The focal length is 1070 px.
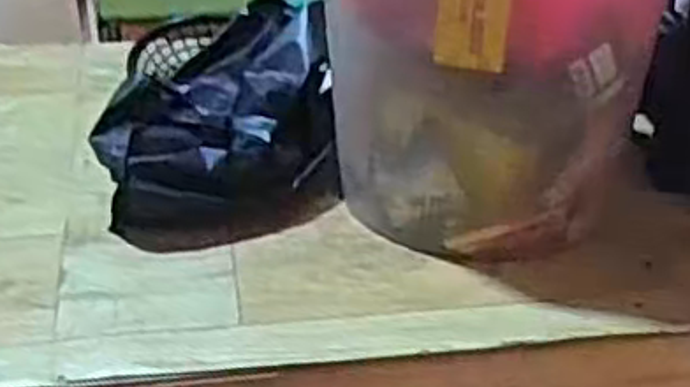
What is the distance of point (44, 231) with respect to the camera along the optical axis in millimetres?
779

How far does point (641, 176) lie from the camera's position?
84.5 cm

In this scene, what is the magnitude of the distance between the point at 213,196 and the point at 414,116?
15.2 centimetres

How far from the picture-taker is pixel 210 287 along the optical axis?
0.72 metres

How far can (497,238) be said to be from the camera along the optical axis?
73.1cm

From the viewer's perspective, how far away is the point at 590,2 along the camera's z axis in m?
0.67

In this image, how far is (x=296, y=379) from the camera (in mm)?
657

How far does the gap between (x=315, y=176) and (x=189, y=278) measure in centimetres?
13.4

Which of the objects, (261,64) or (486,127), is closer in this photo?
(486,127)

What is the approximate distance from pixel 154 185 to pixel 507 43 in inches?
10.24

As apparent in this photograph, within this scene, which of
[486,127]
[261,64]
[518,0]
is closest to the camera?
[518,0]

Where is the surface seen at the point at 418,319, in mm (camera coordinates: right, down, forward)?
(46, 80, 674)

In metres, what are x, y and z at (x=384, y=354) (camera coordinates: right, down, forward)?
(0.025, 0.100, 0.660)

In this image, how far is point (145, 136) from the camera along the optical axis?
76.0 centimetres

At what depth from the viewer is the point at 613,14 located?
26.73 inches

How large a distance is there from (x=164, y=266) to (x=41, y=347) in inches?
4.55

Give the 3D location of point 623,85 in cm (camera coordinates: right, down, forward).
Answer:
(18.7, -7.3, 71.2)

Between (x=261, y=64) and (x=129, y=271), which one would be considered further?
(x=261, y=64)

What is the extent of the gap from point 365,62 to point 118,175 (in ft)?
0.60

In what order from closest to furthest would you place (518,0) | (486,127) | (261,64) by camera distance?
1. (518,0)
2. (486,127)
3. (261,64)

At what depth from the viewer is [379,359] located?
0.66m

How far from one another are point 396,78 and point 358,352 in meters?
0.19
